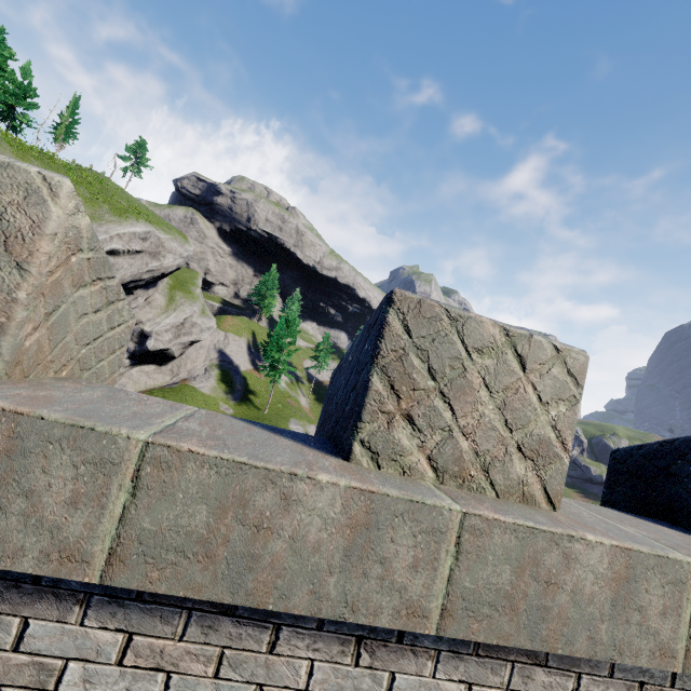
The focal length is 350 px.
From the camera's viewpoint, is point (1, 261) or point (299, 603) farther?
point (1, 261)

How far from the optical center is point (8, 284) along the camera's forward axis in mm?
1551

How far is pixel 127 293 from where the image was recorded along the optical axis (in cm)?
3709

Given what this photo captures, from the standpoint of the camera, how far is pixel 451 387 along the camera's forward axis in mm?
1937

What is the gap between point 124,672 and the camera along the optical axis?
135 cm

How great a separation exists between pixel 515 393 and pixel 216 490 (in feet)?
5.44

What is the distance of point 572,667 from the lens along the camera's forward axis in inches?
65.7

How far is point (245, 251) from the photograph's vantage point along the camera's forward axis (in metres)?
73.8

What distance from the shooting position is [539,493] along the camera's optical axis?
6.57 feet

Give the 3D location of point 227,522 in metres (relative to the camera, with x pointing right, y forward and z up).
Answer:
(-0.46, 1.34, -0.68)

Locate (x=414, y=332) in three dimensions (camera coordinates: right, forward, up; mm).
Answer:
(379, 1911, 75)

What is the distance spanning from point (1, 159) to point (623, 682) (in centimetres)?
389

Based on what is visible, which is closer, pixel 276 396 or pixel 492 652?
pixel 492 652

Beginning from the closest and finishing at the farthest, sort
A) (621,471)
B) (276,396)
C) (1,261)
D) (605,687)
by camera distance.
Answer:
1. (1,261)
2. (605,687)
3. (621,471)
4. (276,396)

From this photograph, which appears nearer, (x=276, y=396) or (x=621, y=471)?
(x=621, y=471)

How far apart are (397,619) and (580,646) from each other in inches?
36.1

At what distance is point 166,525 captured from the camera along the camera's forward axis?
4.25 ft

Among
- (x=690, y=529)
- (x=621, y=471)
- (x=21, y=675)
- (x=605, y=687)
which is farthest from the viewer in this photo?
(x=621, y=471)

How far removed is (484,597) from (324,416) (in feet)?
5.09

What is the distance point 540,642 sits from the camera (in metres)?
1.56

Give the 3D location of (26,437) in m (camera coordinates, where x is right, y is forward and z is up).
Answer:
(-1.13, 1.23, -0.33)

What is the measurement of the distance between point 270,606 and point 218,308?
242 feet

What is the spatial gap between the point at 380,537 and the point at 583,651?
1149mm
